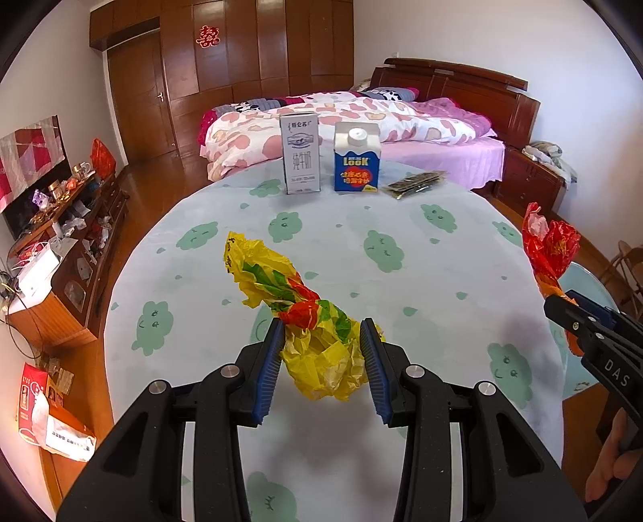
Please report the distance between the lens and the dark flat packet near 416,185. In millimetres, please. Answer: about 371mm
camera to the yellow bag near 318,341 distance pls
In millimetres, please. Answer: about 107mm
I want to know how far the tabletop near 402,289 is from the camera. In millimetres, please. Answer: about 237mm
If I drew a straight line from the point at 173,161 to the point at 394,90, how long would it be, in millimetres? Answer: about 2750mm
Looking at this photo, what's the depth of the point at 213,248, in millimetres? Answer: about 289mm
